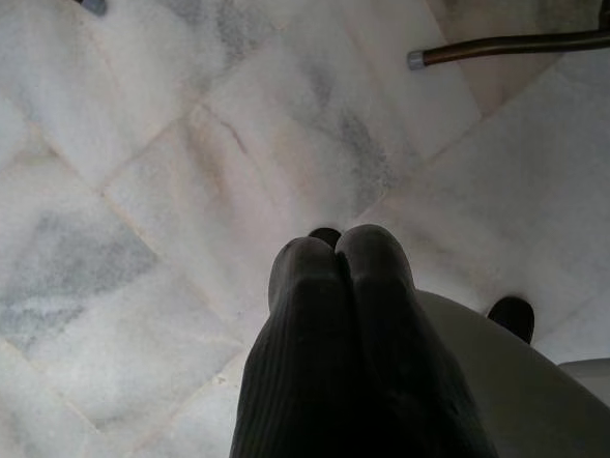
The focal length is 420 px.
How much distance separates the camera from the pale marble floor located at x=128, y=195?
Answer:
The range from the camera to the pale marble floor located at x=128, y=195 is 63.0 cm.
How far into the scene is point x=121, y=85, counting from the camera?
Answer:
Along the camera's viewing axis, point x=121, y=85 is 62.3 cm out.
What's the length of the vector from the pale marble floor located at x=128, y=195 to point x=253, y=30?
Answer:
The actual distance between the pale marble floor located at x=128, y=195 and point x=253, y=30 is close to 30.5 cm.
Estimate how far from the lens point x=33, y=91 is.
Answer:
From where the picture was taken, point x=33, y=91 is about 62.4 cm away.
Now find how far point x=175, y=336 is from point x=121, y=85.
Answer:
The straight-line distance between point x=121, y=85 and point x=175, y=336 is 38.2 cm.
